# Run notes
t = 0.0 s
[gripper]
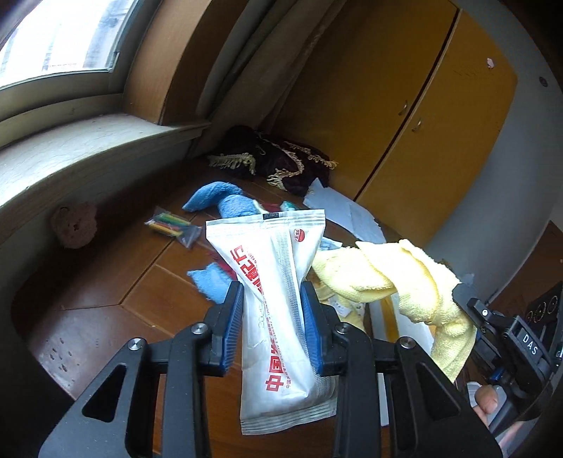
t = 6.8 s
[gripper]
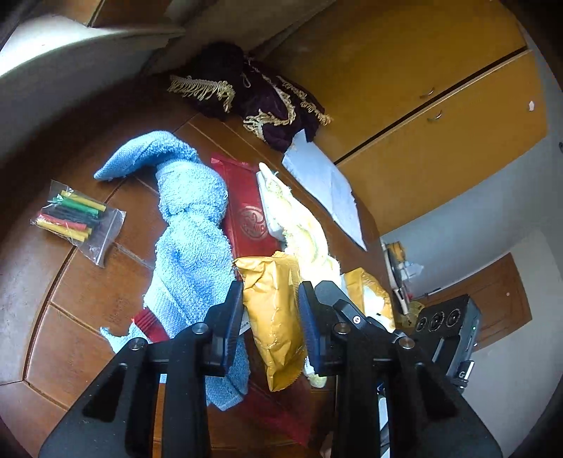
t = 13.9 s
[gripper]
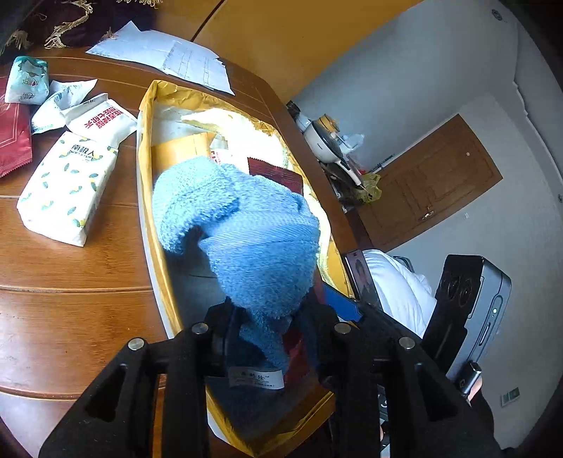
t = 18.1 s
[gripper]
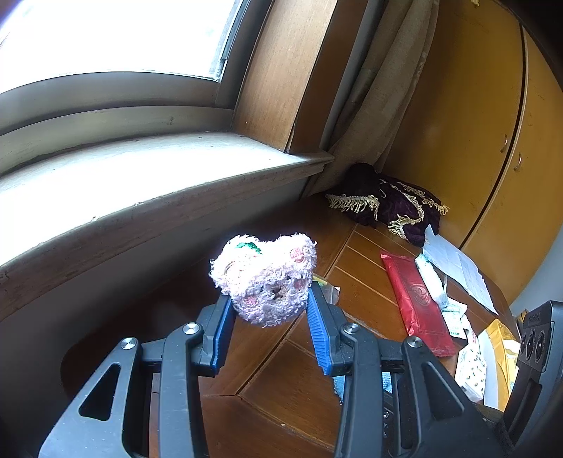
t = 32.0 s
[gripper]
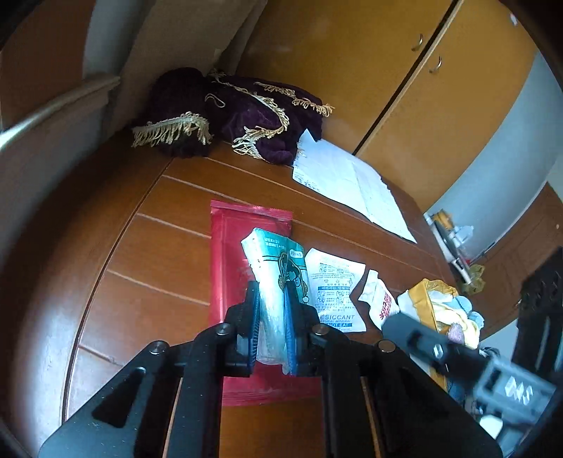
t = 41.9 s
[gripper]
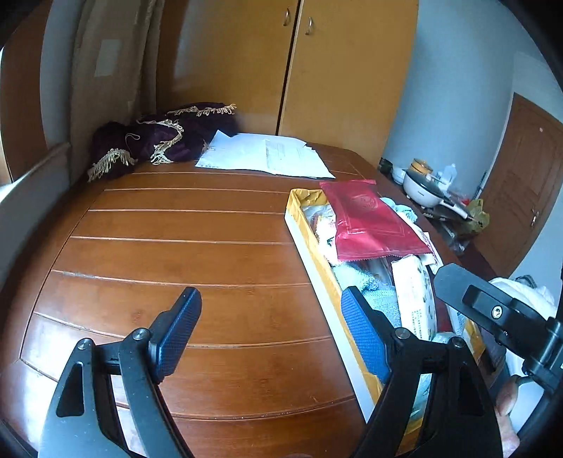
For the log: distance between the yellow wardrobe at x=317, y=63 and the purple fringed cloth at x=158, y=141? approximately 49.8 cm
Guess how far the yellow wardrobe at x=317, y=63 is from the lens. approximately 49.7 cm
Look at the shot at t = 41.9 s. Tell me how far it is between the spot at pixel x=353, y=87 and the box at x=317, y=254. approximately 64.5 cm
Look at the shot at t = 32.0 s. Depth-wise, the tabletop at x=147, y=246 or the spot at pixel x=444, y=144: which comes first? the tabletop at x=147, y=246
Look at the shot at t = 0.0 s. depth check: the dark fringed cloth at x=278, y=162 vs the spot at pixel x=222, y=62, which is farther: the dark fringed cloth at x=278, y=162
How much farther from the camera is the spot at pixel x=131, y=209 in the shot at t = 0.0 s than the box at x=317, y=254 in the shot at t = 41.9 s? 4.6 cm
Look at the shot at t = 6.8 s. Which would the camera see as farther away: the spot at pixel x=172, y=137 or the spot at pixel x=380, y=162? the spot at pixel x=380, y=162
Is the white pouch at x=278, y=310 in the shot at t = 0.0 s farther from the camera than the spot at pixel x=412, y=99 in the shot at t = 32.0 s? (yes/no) no
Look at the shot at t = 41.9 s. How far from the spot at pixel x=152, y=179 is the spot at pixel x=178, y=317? approximately 34.3 cm
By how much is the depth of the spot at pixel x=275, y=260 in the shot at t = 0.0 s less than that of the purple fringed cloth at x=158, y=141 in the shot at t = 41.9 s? 27.5 cm
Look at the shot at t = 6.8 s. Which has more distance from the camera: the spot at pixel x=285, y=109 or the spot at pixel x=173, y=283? the spot at pixel x=285, y=109
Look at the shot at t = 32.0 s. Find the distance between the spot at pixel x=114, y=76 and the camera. approximately 14.6 cm
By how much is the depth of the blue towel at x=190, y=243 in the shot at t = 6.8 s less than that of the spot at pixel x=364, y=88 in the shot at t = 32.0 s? 28.8 cm
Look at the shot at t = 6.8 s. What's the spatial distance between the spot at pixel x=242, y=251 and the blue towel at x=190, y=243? approximately 6.3 cm
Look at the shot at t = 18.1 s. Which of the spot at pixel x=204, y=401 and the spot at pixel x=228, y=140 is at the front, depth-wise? the spot at pixel x=204, y=401
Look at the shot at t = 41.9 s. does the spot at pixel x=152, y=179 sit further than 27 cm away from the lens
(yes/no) yes
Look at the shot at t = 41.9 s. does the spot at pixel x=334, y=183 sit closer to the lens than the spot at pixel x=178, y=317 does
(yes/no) no
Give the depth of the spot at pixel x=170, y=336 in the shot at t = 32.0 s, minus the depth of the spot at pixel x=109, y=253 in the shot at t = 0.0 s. -5.8 cm
